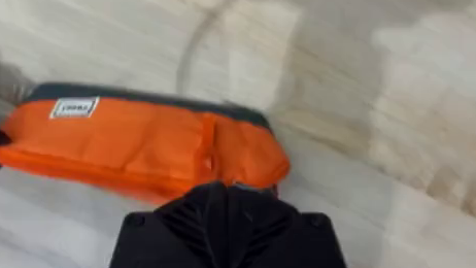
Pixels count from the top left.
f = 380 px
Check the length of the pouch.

0.221 meters

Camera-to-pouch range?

0.269 meters

